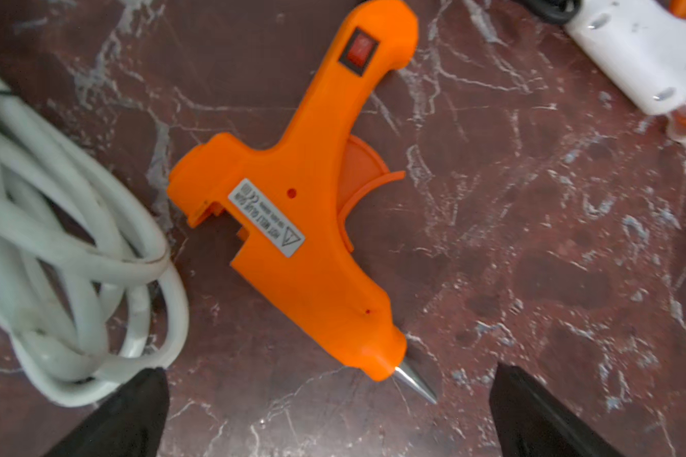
How far should the end effector advance along its axis to be level with the orange glue gun at (305, 210), in inches? Return JSON.
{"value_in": 1.6}
wrist view, how much up or down to line the jaws with the orange glue gun at (305, 210), in inches? Return JSON. Count up as positive.
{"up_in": 1.1}
What lateral offset separates the orange glue gun at (305, 210) from the gripper's fingertips, in inches? Return JSON. Count right as positive.
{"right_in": -0.3}
